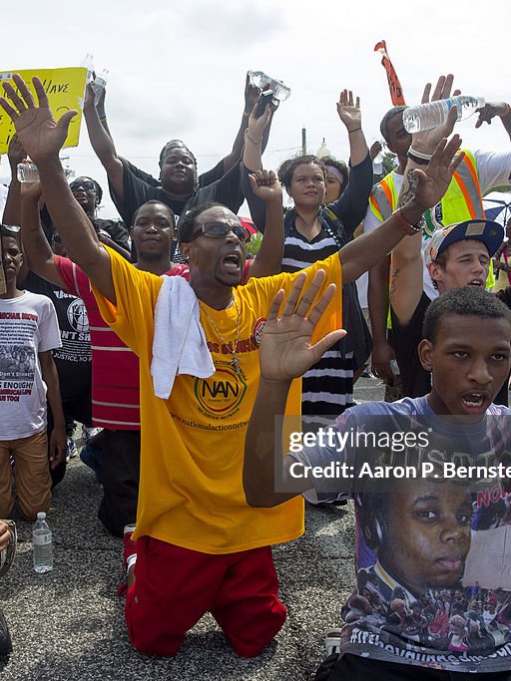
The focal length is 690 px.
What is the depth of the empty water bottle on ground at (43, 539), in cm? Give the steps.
Edge pixels: (41, 511), (43, 573)
Real size: about 35.8 cm
Size in pixels = sqrt((43 - 41)^2 + (573 - 511)^2) = 62 px
Depth = focal length * real size / size in pixels = 690 * 35.8 / 62 = 398.4 cm
